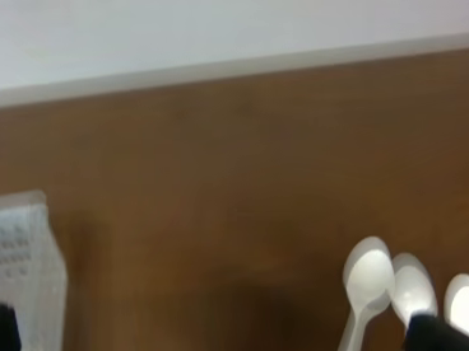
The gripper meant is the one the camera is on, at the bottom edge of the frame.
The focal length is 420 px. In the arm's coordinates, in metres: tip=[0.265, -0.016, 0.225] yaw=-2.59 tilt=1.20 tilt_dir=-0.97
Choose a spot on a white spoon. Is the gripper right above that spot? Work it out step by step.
White spoon: at (368, 279)
Spot straight below the gripper: below the picture
Error right in the picture: about 0.110 m
Error up in the picture: about 0.151 m
Picture right, in the arm's axes = (cos(yaw), sin(yaw)) = (cos(-2.59), sin(-2.59)) = (-0.852, -0.524)
Picture up, in the arm's axes = (-sin(yaw), cos(yaw)) = (0.524, -0.852)
Move = error right * picture right + error up * picture up = 0.110 * (-0.852, -0.524) + 0.151 * (0.524, -0.852) = (-0.015, -0.186) m
Target = tip + move = (0.265, -0.016) + (-0.015, -0.186) = (0.250, -0.202) m
Distance to move = sqrt((-0.015)^2 + (-0.186)^2) = 0.187 m
Lined up (within 0.02 m)? 0.187 >= 0.02, so no
